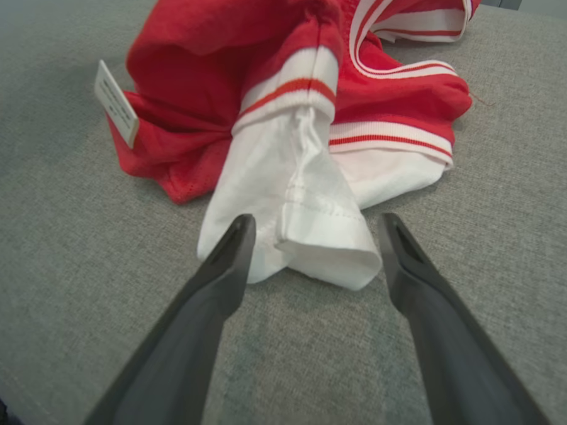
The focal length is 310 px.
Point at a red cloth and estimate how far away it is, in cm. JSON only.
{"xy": [236, 26], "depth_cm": 8.9}
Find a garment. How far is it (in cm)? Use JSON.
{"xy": [258, 64], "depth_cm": 10.4}
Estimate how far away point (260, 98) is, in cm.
10.1
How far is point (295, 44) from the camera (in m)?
0.086
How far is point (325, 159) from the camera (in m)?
0.092
